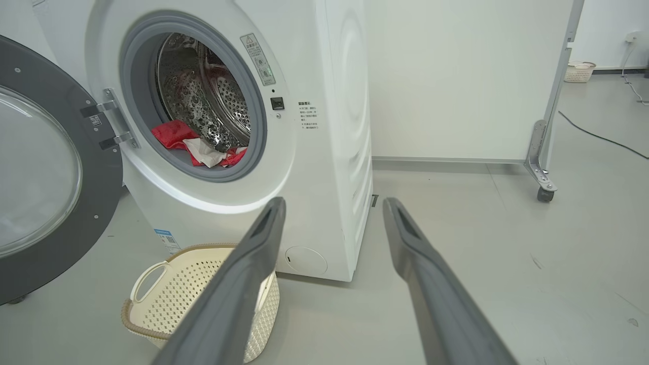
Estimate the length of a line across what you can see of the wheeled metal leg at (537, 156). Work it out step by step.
Real size ≈ 23.2 cm
Opposite edges: (533, 128), (544, 201)
Apparent size = sqrt((544 - 533)^2 + (201 - 128)^2) = 74 px
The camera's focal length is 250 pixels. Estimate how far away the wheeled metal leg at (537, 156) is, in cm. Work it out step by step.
Distance from the camera = focal length * real size / apparent size = 250 * 23.2 / 74 = 78.4 cm
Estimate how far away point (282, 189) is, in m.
0.479
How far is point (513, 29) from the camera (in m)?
0.649
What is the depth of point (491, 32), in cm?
67.0
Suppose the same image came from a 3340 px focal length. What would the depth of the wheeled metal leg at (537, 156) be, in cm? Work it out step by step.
Distance from the camera = focal length * real size / apparent size = 3340 * 23.2 / 74 = 1047.1 cm
